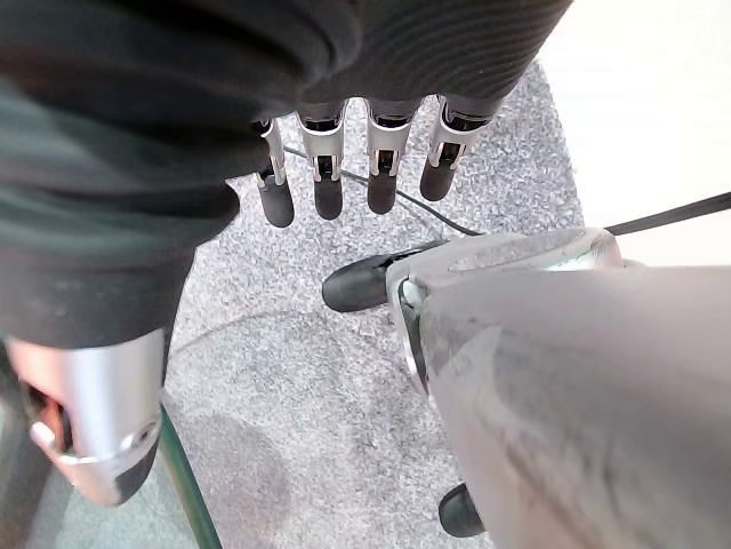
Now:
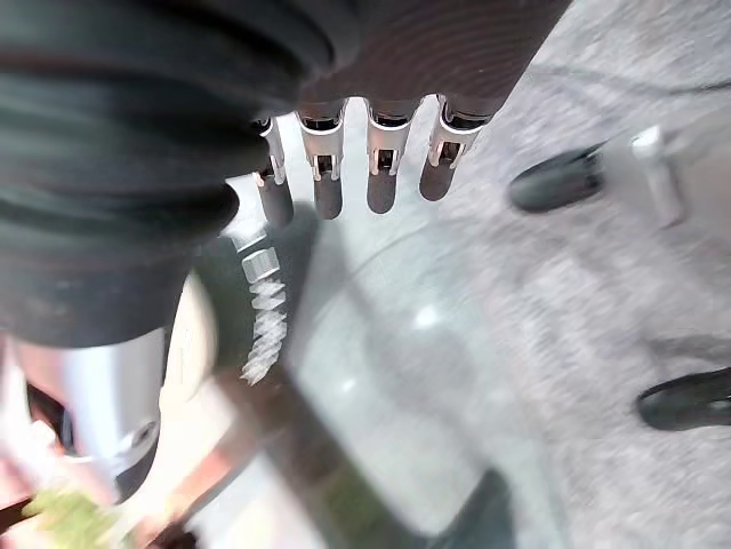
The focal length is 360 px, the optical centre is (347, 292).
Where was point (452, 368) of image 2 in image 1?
[268, 484]
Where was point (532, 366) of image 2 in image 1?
[351, 474]
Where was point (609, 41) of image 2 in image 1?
[407, 165]
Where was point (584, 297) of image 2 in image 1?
[395, 398]
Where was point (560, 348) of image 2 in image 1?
[376, 452]
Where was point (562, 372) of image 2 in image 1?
[379, 478]
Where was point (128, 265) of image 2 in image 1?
on the gripper
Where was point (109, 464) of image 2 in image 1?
on the gripper
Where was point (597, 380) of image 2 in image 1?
[411, 484]
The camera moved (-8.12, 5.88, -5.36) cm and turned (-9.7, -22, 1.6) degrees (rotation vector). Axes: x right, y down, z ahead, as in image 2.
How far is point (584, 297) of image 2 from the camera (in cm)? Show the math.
Same point in image 1: (395, 398)
Lens distortion: small
Corrected for the turn = (395, 398) rotated by (9.7, 22, -1.6) degrees = (549, 340)
Disparity in y = 340 - 297 = 43 px
Pixels from centre = 340 - 292 = 48 px
Depth = (focal length * move down - pixels from centre * move ahead) / disparity = (360 * 5.88 - 48 * (-5.36)) / 43 = (2116.8 - (-257.28)) / 43 = 2374.08 / 43 = 55.2 cm
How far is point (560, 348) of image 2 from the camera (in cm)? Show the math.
Same point in image 1: (376, 452)
Lens distortion: small
Corrected for the turn = (376, 452) rotated by (9.7, 22, -1.6) degrees = (525, 393)
Disparity in y = 393 - 348 = 45 px
Pixels from centre = 393 - 292 = 101 px
Depth = (focal length * move down - pixels from centre * move ahead) / disparity = (360 * 5.88 - 101 * (-5.36)) / 45 = (2116.8 - (-541.36)) / 45 = 2658.16 / 45 = 59.1 cm
